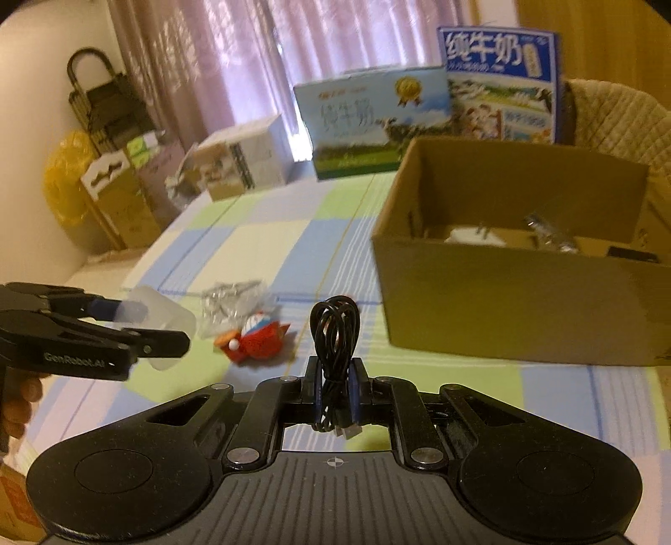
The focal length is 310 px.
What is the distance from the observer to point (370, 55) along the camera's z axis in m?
1.122

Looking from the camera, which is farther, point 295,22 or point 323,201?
point 295,22

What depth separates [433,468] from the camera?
53 millimetres

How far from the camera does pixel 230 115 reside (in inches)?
55.94

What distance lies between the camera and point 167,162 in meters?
1.152

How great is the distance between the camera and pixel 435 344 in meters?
0.267

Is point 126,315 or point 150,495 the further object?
point 126,315

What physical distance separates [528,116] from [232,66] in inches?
56.82

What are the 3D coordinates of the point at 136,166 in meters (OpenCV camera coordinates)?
(-0.969, -0.610, 1.233)

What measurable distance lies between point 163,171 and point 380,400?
1.380 m

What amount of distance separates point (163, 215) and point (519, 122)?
124.8 cm

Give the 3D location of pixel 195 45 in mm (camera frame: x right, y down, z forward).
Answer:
(-718, -1272, 1140)

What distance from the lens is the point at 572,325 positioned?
19.1 centimetres

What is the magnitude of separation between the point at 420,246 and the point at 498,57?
1.481 ft

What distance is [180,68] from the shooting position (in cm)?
124.9

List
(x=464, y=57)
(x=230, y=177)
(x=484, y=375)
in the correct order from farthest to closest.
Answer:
(x=230, y=177), (x=464, y=57), (x=484, y=375)

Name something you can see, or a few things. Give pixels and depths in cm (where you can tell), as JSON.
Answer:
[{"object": "coiled black USB cable", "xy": [335, 335]}, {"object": "cup", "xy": [164, 320], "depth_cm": 18.9}]

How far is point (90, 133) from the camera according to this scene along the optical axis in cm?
114.9
